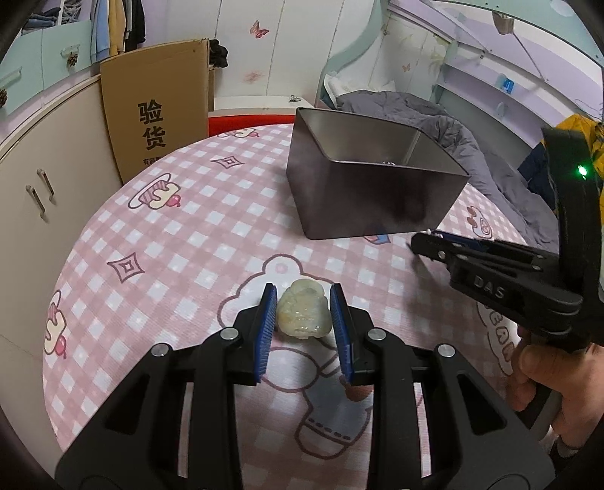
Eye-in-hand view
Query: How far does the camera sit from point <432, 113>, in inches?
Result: It's about 50.1 in away.
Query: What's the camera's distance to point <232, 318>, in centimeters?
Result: 12.2 cm.
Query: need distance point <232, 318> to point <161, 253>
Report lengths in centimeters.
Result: Just about 7.0 cm.
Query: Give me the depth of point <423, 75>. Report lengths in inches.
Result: Point <423, 75> sits about 59.8 in away.
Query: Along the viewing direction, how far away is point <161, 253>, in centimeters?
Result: Looks like 14.0 cm.
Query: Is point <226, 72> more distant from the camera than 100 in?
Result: Nope.
